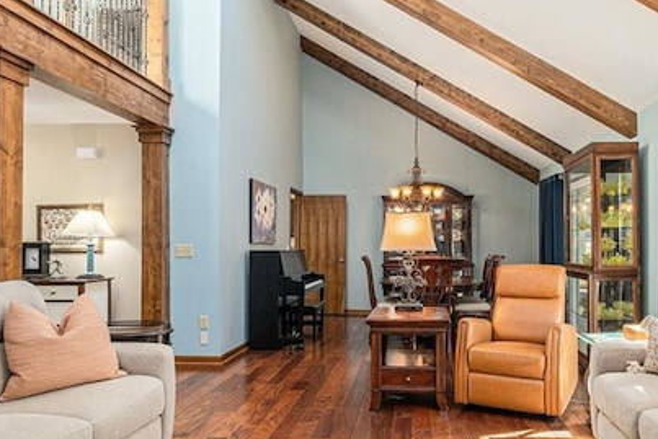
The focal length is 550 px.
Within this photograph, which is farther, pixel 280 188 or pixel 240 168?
pixel 280 188

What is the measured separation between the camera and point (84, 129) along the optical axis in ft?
21.1

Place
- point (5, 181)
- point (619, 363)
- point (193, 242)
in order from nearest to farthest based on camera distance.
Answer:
1. point (619, 363)
2. point (5, 181)
3. point (193, 242)

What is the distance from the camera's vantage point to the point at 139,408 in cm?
249

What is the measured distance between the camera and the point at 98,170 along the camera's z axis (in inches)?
253

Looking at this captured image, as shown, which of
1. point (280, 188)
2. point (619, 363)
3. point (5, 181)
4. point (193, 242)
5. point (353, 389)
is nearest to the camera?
point (619, 363)

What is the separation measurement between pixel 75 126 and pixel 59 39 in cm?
281

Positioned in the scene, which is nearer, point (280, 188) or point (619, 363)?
point (619, 363)

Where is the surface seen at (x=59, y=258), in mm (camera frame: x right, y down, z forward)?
(-2866, 436, 6353)

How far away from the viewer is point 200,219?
211 inches

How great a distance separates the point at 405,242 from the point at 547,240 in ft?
17.1

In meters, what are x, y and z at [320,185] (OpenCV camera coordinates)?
(-0.11, -0.57, 9.48)

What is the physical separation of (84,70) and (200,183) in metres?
1.51

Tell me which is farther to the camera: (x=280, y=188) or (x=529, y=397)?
(x=280, y=188)

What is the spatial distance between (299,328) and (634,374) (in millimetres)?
3964

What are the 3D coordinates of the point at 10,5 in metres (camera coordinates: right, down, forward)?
(-1.73, -1.17, 3.35)

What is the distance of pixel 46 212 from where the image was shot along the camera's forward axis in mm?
6477

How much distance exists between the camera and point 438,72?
22.8ft

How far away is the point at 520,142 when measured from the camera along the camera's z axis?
739 centimetres

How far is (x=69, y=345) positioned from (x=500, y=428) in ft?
7.87

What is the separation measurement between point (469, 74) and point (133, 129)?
3788 mm

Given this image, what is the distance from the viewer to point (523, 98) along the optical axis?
6.07 m

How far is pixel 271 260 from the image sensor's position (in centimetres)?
618
